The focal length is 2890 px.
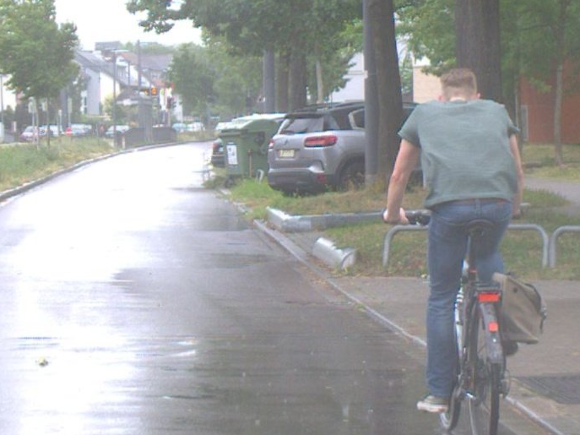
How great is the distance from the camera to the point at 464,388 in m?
12.6

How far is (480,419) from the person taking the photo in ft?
41.0

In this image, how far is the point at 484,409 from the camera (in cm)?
1301

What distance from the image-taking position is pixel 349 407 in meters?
12.2
